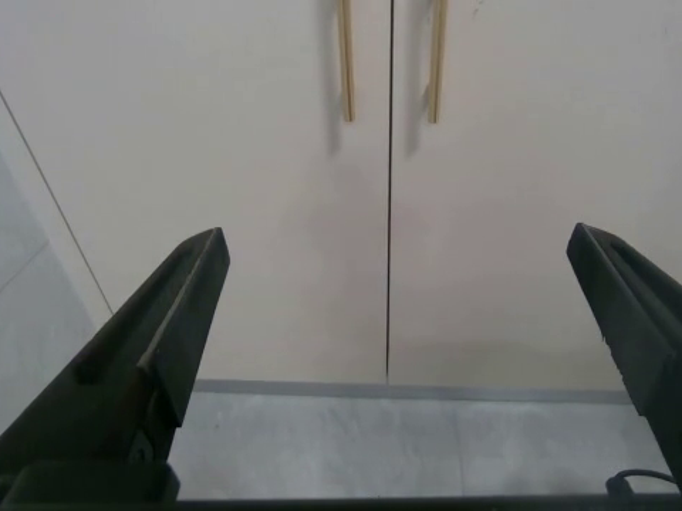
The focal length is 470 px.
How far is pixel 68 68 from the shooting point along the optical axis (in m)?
0.465

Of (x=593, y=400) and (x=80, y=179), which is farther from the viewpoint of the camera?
(x=593, y=400)

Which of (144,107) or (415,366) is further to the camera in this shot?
(415,366)

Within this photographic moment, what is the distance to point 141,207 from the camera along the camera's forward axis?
22.03 inches

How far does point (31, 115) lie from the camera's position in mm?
499

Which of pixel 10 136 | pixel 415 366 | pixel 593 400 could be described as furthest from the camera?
pixel 593 400

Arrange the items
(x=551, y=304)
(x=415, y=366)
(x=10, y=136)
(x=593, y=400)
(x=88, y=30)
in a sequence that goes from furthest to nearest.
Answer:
(x=593, y=400) → (x=415, y=366) → (x=551, y=304) → (x=10, y=136) → (x=88, y=30)

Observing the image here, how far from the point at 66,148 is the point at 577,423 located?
34.17 inches

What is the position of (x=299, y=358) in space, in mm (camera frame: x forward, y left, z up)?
(716, 62, -159)

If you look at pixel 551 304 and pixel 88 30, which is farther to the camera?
pixel 551 304

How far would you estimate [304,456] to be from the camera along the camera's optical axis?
781 mm

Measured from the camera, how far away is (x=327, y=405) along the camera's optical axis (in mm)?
843

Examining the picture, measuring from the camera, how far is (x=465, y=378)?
718 millimetres

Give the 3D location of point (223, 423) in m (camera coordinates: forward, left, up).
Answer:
(0.834, 0.207, -0.302)

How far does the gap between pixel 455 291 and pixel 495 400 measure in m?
0.333

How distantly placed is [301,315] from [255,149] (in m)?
0.253

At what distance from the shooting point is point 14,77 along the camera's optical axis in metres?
0.476

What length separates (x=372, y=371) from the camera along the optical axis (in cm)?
72.3

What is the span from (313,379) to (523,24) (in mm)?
571

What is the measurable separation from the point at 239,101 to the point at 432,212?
0.240 metres

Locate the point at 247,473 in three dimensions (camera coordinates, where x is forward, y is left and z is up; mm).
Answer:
(768, 152, -362)

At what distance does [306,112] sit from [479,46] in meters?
0.177

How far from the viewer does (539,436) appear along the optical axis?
30.32 inches
